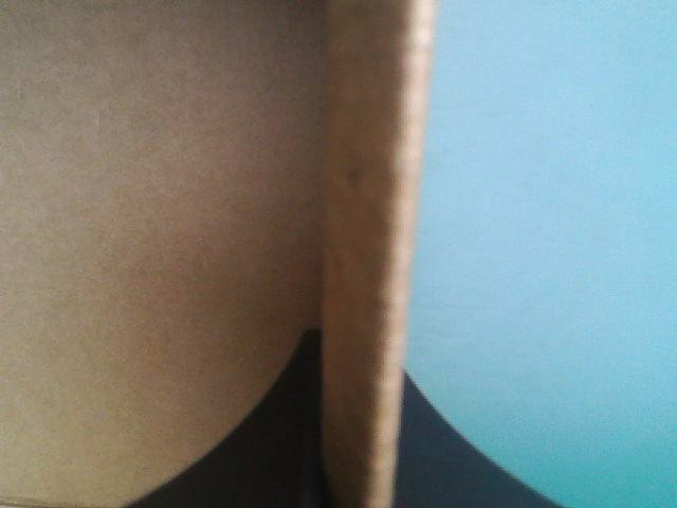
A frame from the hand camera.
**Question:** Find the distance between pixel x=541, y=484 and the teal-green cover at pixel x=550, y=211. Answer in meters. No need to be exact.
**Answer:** 0.12m.

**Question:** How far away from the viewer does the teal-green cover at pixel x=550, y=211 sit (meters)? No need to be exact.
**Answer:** 0.22m.

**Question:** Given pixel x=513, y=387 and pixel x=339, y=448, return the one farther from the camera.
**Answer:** Pixel x=513, y=387.

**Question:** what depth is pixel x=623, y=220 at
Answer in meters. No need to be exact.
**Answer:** 0.22m.

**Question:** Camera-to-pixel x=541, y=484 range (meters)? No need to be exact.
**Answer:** 0.23m.

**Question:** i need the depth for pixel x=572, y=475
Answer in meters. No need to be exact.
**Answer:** 0.23m.

